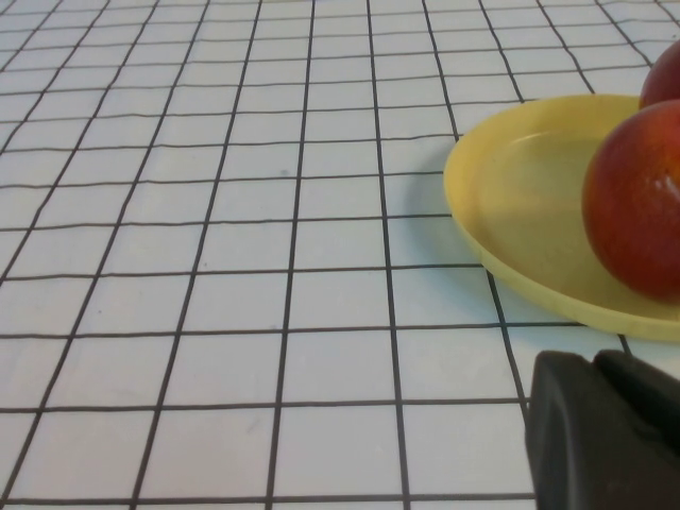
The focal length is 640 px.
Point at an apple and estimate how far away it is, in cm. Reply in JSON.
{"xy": [631, 185], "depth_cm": 24.5}
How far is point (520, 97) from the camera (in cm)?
42.3
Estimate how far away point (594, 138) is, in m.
0.375
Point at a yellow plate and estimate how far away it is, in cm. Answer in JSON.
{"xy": [515, 170], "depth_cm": 35.7}
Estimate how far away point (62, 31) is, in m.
0.549
